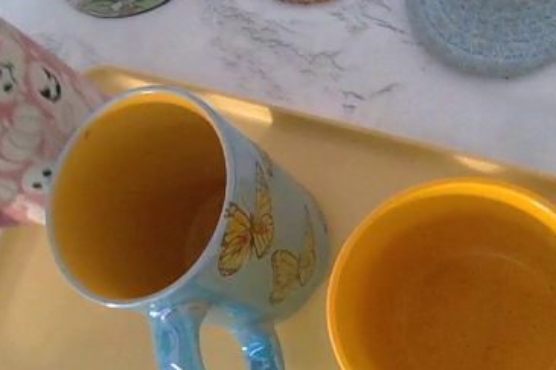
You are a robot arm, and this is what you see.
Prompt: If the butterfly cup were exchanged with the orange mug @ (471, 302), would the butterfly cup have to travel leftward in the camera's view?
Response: no

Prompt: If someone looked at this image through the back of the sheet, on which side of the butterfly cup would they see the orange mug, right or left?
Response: left

